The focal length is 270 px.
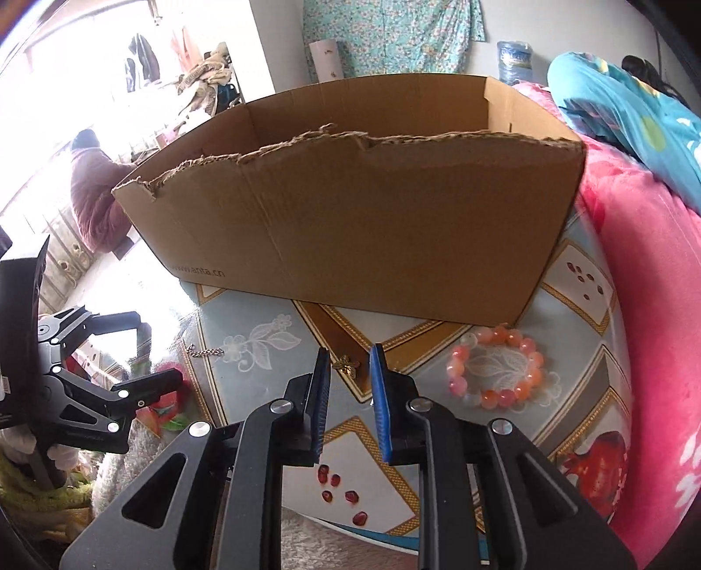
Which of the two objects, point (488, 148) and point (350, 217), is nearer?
point (488, 148)

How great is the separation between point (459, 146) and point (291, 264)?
0.109m

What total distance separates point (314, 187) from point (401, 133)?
22.0 cm

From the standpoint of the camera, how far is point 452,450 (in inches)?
2.23

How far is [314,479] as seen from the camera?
0.109 meters

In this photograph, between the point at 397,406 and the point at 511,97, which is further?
the point at 511,97

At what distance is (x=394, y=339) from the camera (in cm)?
15.4

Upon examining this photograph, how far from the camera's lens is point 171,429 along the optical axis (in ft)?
0.438

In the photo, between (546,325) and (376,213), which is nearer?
(376,213)

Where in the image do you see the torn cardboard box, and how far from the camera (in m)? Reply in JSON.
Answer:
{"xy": [373, 237], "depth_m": 0.117}

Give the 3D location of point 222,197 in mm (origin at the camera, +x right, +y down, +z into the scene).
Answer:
(-64, -48, 121)

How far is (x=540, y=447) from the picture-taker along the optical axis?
0.297ft

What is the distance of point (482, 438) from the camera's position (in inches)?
2.55

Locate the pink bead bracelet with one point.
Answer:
(497, 368)

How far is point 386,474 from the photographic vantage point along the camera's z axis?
106mm

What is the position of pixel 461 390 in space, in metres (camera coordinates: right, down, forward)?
(0.057, 0.050, 0.120)

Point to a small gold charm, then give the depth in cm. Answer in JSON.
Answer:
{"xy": [345, 364], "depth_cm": 14.8}

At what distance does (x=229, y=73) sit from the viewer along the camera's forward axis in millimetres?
1399

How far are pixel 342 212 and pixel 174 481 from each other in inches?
4.49

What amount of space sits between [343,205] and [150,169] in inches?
8.19
